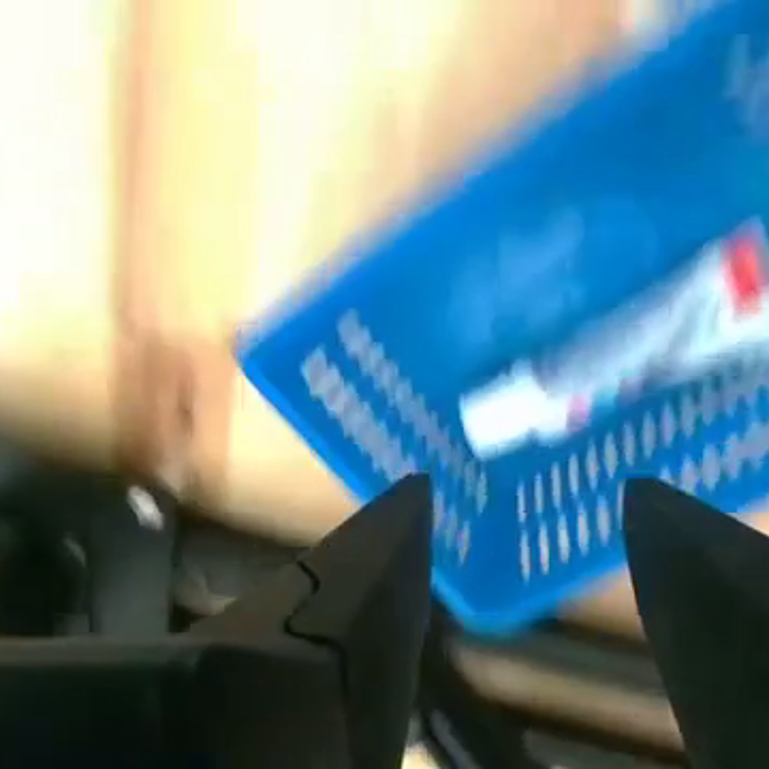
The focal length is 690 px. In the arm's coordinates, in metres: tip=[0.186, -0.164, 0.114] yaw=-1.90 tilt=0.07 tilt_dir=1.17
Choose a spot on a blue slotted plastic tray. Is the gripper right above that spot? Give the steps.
Blue slotted plastic tray: pixel (528, 268)
Where the gripper would land: (527, 326)
Gap right in the image ≈ 0.000 m
Gap up in the image ≈ 0.018 m
Image right, in the arm's axes = (cos(yaw), sin(yaw)) = (cos(-1.90), sin(-1.90)) = (-0.323, -0.946)
Image up, in the arm's axes = (-sin(yaw), cos(yaw)) = (0.946, -0.323)
Move = gap right × image right + gap up × image up = 0.000 × (-0.323, -0.946) + 0.018 × (0.946, -0.323) = (0.017, -0.006) m
Goal = tip + move = (0.186, -0.164) + (0.017, -0.006) = (0.203, -0.170) m
Length of the move = √(0.017² + (-0.006)²) = 0.018 m
Lined up (within 0.02 m)? 0.018 < 0.02, so yes
